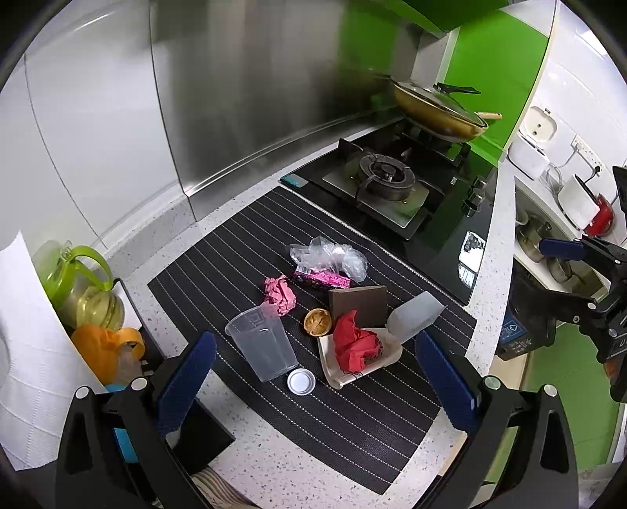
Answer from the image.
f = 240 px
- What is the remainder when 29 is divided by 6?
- The remainder is 5.
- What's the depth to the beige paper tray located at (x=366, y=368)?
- About 23.4 centimetres from the camera.
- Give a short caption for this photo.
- Assorted litter on a kitchen counter
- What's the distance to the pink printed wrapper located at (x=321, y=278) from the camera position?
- Maybe 30.9 centimetres.
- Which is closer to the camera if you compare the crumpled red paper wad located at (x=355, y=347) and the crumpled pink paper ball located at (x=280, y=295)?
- The closer one is the crumpled red paper wad.
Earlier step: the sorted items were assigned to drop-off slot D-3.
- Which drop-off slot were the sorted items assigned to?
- They were assigned to drop-off slot D-3.
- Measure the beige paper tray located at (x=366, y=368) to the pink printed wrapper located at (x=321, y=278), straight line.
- Roughly 12.7 centimetres in a straight line.
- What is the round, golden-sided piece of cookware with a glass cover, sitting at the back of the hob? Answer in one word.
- Pan
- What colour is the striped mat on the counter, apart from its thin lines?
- The mat is black.
